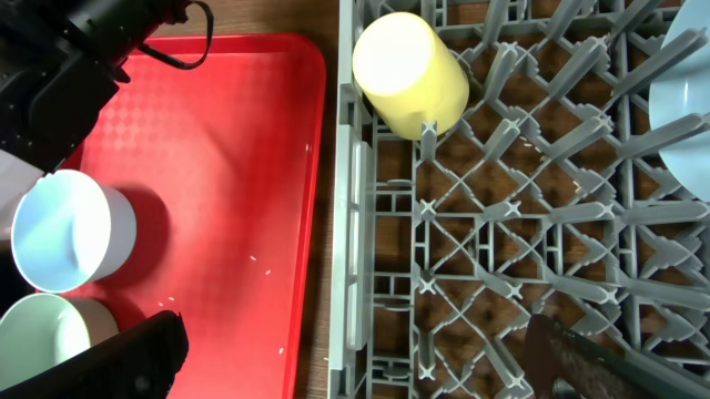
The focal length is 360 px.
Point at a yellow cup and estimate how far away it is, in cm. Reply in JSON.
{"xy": [405, 72], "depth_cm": 23.4}
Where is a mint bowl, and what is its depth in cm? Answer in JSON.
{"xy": [40, 331], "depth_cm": 36.2}
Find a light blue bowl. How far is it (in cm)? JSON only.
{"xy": [61, 232], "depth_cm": 37.7}
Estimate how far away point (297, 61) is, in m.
0.366
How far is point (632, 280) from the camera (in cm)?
26.6
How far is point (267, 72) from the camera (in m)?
0.372
